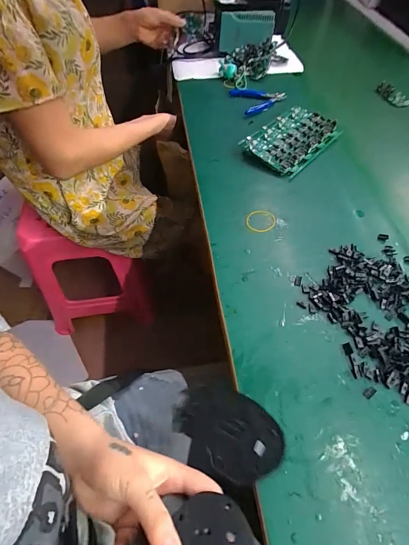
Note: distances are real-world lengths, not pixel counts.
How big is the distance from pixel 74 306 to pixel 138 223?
45.1 centimetres

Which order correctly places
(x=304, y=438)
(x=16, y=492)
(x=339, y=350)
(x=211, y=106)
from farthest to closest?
(x=211, y=106), (x=339, y=350), (x=304, y=438), (x=16, y=492)

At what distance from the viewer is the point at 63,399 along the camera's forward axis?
0.315m

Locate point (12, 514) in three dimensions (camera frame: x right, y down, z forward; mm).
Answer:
(-112, 141, 180)

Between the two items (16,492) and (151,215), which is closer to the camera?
(16,492)

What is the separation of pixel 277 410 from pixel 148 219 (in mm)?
566

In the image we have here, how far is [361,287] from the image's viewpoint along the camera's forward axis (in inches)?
16.66

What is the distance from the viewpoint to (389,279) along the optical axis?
0.429 meters

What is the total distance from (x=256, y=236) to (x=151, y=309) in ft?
2.528

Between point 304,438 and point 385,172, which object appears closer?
point 304,438

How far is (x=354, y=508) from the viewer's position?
0.289 meters

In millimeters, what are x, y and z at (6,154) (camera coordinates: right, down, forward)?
(-387, -229, 603)

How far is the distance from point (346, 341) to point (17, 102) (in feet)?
1.910

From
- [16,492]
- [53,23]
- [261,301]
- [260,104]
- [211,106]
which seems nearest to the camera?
[16,492]

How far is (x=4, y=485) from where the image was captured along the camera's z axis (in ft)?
0.603

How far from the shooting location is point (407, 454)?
12.38 inches

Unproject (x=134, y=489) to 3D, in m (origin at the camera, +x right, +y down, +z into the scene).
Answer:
(-0.054, 0.169, 0.242)

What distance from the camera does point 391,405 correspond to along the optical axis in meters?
0.340

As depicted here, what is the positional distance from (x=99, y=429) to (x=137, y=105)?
1016 mm

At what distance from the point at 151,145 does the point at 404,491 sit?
98.3cm

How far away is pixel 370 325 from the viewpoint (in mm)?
391

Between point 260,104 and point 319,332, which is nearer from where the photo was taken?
point 319,332

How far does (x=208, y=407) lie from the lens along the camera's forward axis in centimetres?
33.1
